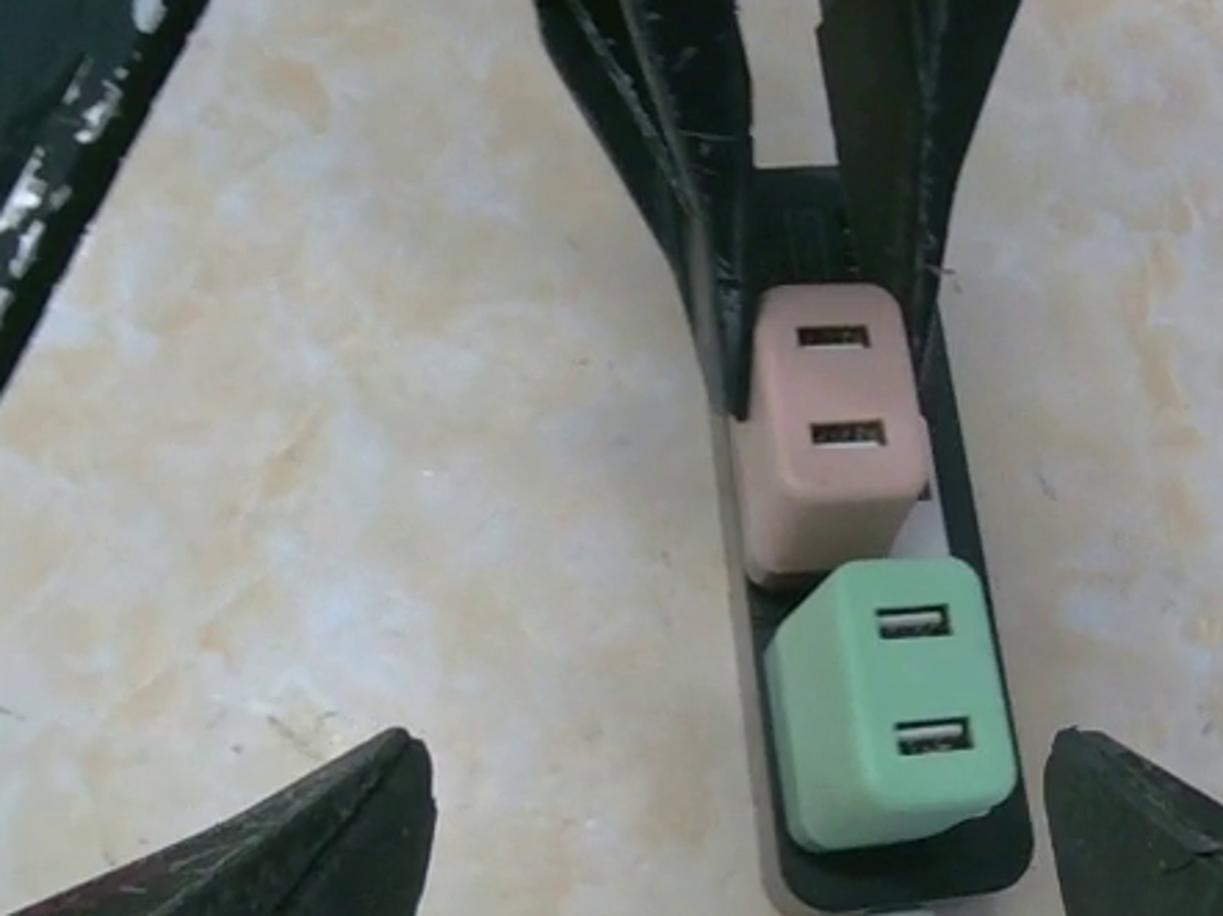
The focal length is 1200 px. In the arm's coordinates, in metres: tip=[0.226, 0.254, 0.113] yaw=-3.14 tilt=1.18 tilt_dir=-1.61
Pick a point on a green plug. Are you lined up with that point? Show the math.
Green plug: pixel (884, 673)
Spot straight below the gripper: (689, 849)
Offset right in the picture ≈ 0.024 m
Offset up in the picture ≈ 0.018 m
Picture right, in the arm's axes = (cos(yaw), sin(yaw)) = (cos(-3.14), sin(-3.14)) = (-1.000, -0.002)
Picture up, in the arm's axes = (-sin(yaw), cos(yaw)) = (0.002, -1.000)
Move = offset right × picture right + offset up × picture up = 0.024 × (-1.000, -0.002) + 0.018 × (0.002, -1.000) = (-0.024, -0.018) m
New position = tip + move = (0.226, 0.254) + (-0.024, -0.018) = (0.202, 0.236) m
Distance to move = √((-0.024)² + (-0.018)²) = 0.030 m
Lined up (within 0.02 m)? 0.030 ≥ 0.02, so no
